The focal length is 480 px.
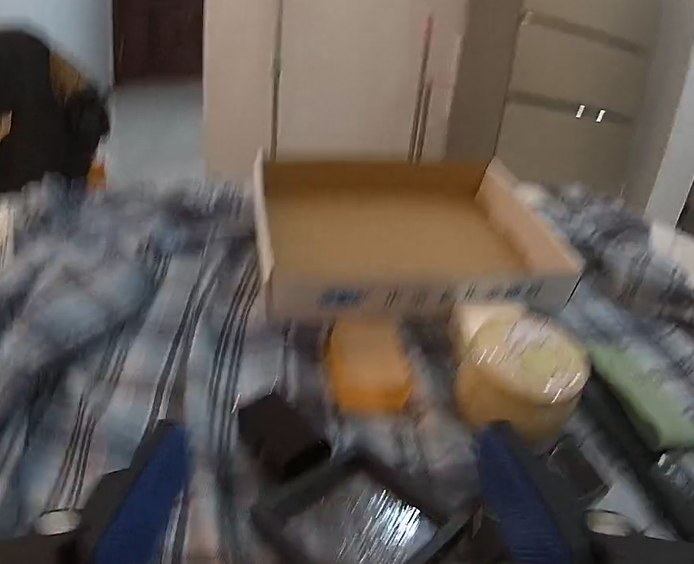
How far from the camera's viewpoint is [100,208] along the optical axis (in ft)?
1.251

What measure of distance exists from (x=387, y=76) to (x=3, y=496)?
5.789ft

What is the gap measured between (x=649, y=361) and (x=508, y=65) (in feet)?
3.961

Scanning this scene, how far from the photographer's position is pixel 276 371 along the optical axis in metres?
0.279

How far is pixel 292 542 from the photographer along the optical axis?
185 mm

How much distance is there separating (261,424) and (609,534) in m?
0.177

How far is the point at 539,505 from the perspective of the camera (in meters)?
0.075

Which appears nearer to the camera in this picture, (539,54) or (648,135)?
(539,54)

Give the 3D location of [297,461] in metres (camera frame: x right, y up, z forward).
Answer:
(-0.023, -0.084, 0.215)

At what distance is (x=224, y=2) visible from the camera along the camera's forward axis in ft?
4.748

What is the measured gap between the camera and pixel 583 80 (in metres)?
1.272

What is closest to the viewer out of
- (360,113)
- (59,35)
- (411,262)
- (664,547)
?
(664,547)

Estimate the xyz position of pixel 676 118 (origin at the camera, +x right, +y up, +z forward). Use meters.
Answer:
(1.250, 0.629, 1.430)

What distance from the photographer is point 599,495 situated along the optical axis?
0.616 feet

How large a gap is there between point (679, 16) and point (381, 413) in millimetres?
1946

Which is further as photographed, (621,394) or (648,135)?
(648,135)

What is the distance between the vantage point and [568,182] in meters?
1.485

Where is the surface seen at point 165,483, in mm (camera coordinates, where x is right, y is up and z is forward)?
(-39, -43, 90)

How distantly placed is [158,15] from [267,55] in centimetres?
281.6

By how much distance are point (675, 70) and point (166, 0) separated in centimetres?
384.6

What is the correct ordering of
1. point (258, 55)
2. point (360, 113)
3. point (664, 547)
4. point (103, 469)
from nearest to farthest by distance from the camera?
1. point (664, 547)
2. point (103, 469)
3. point (258, 55)
4. point (360, 113)

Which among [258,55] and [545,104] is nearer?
[545,104]

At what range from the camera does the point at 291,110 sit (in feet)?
5.585
